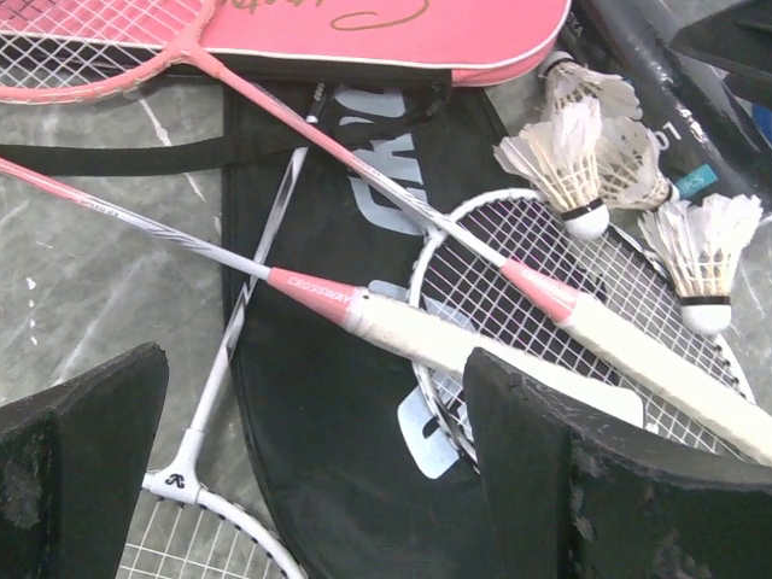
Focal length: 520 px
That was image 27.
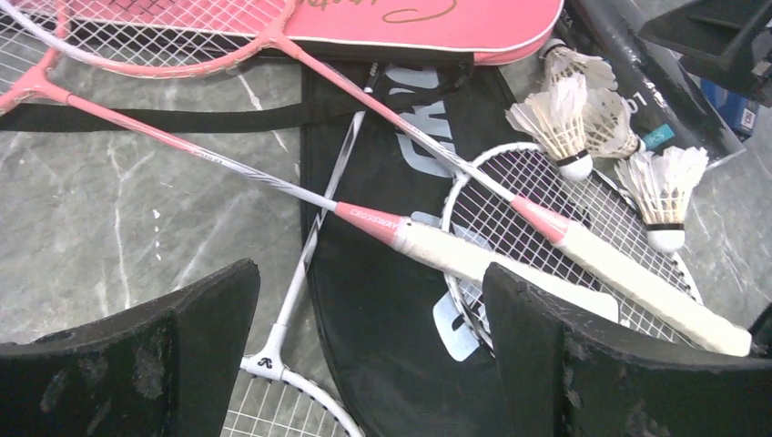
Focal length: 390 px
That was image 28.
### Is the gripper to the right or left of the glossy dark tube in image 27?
left

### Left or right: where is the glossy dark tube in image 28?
right

